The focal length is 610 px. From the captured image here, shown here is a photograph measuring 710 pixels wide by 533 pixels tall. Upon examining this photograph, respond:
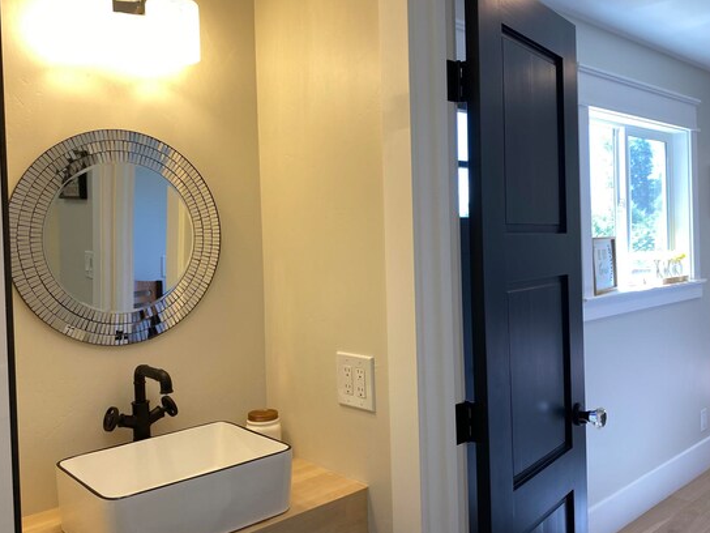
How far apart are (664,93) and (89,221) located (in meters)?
3.10

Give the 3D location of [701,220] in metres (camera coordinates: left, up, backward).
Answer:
(-2.10, 0.28, -3.64)

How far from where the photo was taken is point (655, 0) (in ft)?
8.48

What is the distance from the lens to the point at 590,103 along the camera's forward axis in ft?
9.05

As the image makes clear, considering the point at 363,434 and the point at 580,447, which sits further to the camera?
the point at 580,447

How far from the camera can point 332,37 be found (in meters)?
1.43

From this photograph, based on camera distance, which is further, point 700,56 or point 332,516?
point 700,56

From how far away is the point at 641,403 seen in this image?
3.11 meters

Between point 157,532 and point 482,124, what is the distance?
101 centimetres

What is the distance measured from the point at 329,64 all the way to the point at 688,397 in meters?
3.14

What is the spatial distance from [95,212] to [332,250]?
57cm

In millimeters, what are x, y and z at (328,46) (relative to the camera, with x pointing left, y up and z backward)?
(64, 526, -1441)

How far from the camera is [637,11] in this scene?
2696 mm

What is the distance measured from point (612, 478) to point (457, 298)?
2128 millimetres

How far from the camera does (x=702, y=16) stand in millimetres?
2798

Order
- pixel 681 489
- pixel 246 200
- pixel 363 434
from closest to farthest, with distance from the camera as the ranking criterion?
pixel 363 434 < pixel 246 200 < pixel 681 489

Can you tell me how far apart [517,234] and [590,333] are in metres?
1.56

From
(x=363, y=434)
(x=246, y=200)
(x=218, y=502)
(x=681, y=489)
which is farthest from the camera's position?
(x=681, y=489)

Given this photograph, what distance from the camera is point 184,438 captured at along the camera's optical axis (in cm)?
152

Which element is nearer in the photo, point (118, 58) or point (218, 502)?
point (218, 502)

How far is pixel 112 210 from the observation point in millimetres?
1484

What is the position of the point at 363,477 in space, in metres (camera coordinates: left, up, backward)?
(-0.02, -0.49, -1.43)

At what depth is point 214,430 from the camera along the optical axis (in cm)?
156
